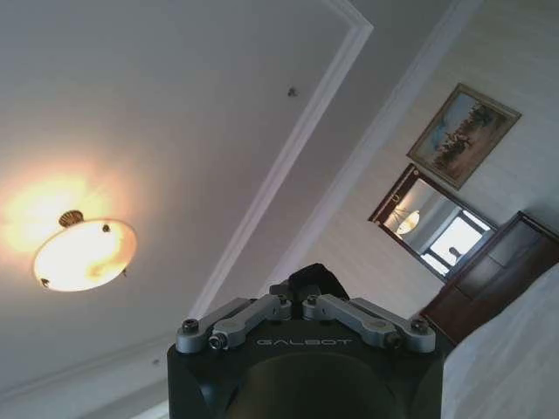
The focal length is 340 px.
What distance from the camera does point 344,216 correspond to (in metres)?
3.94

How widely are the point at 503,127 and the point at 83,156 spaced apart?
10.756 feet

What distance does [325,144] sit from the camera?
333.0 centimetres

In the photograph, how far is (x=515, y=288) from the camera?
2537 mm

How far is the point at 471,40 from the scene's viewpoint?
10.135ft

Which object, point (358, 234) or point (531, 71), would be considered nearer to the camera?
point (531, 71)

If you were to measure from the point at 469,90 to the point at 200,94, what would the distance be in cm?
244.9

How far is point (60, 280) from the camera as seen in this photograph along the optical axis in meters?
2.22

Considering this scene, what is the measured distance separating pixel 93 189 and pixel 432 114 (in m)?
3.03

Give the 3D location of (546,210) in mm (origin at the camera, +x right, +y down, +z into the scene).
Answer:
(2218, -15, 2784)

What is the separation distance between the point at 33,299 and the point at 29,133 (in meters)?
1.32

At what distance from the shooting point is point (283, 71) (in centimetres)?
255.3

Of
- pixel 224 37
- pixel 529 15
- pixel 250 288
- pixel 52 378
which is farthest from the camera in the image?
pixel 250 288

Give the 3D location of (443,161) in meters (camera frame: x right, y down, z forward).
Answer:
(1.603, -0.485, 3.262)

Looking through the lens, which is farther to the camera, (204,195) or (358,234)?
(358,234)

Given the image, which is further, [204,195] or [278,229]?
[278,229]

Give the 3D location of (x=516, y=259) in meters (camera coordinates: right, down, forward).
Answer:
(1.793, 0.351, 2.529)

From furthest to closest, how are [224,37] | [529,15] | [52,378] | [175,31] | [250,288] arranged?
[250,288] → [52,378] → [529,15] → [224,37] → [175,31]

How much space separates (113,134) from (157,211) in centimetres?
77.9

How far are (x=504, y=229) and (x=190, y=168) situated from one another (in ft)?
7.94

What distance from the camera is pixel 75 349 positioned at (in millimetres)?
3121

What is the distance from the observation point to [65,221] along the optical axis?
219.2 centimetres

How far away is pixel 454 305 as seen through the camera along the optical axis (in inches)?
110.18
